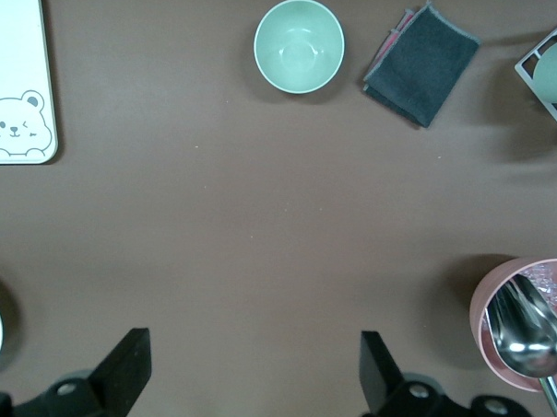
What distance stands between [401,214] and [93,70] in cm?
51.7

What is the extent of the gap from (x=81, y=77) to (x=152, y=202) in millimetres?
214

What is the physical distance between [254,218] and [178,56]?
0.268 m

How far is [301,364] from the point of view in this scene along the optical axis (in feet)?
1.959

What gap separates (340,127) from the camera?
53.3cm

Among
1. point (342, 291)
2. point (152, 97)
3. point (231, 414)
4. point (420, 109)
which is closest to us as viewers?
point (420, 109)

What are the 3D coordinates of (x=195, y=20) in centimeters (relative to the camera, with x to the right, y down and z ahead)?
(-12.0, -27.4, 51.9)

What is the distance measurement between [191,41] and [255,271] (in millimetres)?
362

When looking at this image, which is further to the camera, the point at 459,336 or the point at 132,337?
the point at 459,336

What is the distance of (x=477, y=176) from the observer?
1.755 ft

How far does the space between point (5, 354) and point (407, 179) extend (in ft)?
2.425

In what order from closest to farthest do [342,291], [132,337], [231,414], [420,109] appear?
[132,337]
[420,109]
[342,291]
[231,414]

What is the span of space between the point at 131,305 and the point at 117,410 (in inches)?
20.49

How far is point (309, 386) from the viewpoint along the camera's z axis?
1.977 ft

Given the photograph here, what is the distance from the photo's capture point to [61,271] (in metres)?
0.592

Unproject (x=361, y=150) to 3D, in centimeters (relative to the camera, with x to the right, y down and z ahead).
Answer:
(12.4, -8.7, 53.7)

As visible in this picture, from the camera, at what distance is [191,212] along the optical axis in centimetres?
56.5

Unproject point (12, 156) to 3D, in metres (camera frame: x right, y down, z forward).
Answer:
(-0.420, -0.081, 0.562)

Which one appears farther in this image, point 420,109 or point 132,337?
point 420,109

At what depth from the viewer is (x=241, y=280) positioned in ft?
1.900

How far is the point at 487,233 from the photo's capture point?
548 millimetres

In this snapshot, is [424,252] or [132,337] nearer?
[132,337]

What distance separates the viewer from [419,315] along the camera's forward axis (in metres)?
0.574
